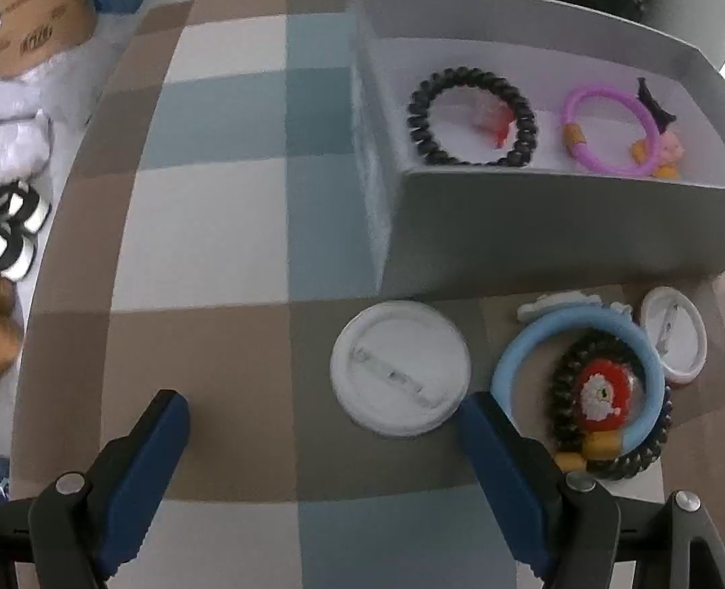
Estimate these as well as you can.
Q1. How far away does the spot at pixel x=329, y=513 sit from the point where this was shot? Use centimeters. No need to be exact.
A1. About 11 cm.

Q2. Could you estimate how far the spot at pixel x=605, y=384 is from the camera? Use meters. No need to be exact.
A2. About 0.11 m.

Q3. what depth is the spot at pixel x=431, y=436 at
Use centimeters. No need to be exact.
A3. About 12 cm.

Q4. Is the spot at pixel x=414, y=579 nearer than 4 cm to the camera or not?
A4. No.

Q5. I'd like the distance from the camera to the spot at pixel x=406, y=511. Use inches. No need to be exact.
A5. About 4 in.

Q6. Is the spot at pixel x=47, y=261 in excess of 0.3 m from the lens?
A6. No.

